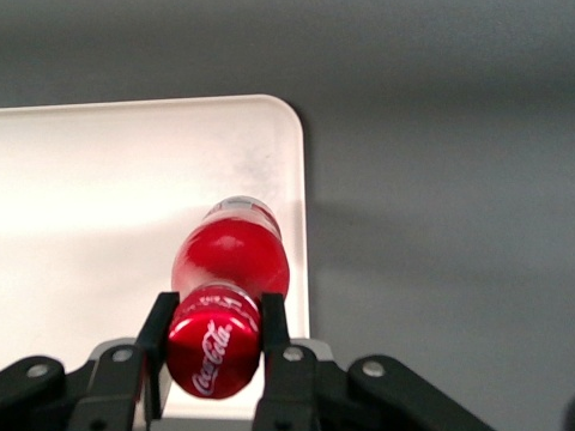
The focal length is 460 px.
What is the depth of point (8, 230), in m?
0.41
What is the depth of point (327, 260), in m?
0.38
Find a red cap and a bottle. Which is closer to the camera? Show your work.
Red cap: at (213, 357), depth ≈ 11.7 cm
Bottle: at (229, 263), depth ≈ 16.6 cm
Depths: 11.7 < 16.6
Closer: red cap
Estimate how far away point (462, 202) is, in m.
0.37
